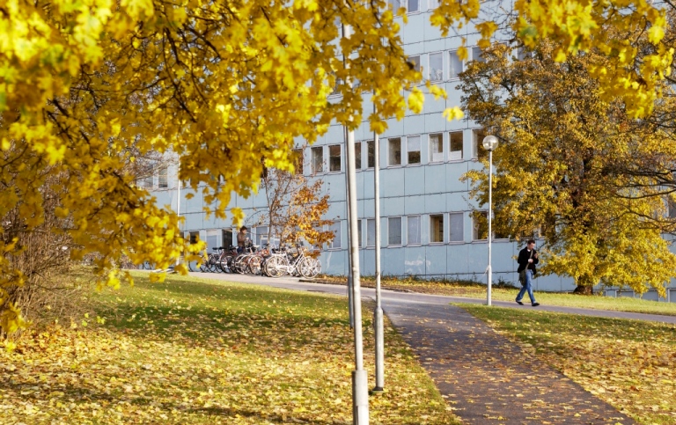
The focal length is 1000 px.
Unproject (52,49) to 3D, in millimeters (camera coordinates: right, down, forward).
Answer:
(-1066, -608, 3742)

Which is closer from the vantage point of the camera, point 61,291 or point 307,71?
point 307,71

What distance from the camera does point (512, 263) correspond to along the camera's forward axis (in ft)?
147

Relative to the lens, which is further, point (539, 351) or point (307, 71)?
point (539, 351)

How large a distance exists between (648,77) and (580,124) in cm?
2960

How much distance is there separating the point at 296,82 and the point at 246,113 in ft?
3.82

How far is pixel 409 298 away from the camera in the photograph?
27.0 metres

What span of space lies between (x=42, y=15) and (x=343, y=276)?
39.2 metres

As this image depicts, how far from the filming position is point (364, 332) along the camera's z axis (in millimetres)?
17578

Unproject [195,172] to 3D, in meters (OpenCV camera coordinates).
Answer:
(-0.85, -0.24, 5.96)

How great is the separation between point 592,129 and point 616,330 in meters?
17.0

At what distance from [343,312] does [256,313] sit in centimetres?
204

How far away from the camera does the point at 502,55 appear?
125 ft

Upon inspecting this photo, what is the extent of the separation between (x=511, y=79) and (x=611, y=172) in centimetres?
1854

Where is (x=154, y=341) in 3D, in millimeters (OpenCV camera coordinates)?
(-2785, 1963, 15211)

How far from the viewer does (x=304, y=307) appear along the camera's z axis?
22.3 m

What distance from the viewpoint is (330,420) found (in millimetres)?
9562

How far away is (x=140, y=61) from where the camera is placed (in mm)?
7379

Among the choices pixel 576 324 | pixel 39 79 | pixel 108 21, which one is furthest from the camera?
pixel 576 324

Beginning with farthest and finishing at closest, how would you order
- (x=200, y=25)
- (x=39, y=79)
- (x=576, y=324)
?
1. (x=576, y=324)
2. (x=200, y=25)
3. (x=39, y=79)

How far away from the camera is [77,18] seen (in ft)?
12.7

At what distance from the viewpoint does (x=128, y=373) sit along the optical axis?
12031mm
